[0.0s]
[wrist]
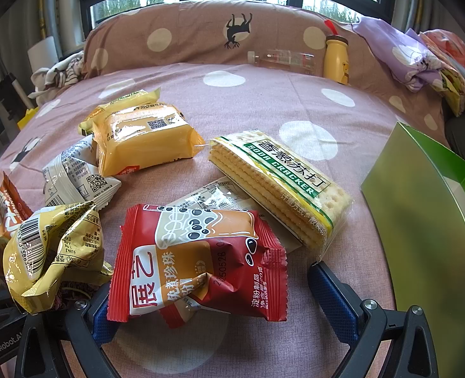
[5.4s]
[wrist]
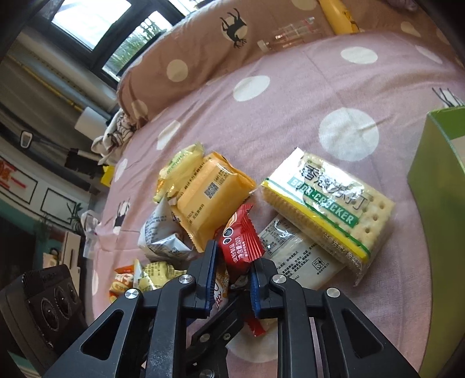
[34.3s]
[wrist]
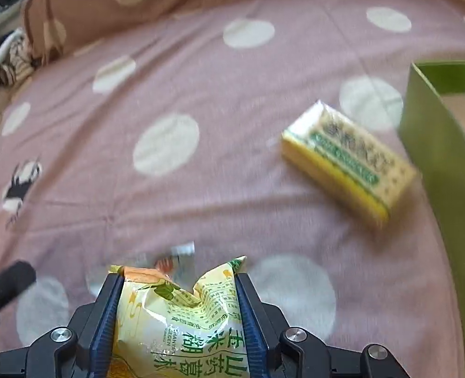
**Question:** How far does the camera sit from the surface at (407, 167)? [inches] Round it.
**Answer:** approximately 7 inches

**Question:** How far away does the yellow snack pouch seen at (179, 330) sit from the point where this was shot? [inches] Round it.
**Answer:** approximately 4 inches

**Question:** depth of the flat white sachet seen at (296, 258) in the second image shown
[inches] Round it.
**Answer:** approximately 5 inches

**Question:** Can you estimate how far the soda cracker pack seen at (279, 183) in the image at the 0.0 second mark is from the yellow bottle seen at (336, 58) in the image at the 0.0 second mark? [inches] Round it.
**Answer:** approximately 19 inches

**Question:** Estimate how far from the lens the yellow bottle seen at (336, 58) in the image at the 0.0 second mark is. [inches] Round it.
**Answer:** approximately 14 inches

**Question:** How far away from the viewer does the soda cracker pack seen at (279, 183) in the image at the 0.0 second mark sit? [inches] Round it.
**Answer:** approximately 5 inches

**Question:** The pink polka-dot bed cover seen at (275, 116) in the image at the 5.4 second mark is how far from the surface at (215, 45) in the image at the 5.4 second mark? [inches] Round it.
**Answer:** approximately 13 inches

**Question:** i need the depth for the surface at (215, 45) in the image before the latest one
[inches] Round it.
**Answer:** approximately 13 inches

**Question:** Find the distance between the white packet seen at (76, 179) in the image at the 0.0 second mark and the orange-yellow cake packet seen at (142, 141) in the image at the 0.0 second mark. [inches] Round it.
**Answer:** approximately 2 inches

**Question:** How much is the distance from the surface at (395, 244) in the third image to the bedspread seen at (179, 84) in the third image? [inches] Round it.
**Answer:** approximately 11 inches

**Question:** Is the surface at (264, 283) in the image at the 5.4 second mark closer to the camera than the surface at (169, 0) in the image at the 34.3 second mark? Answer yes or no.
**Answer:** yes

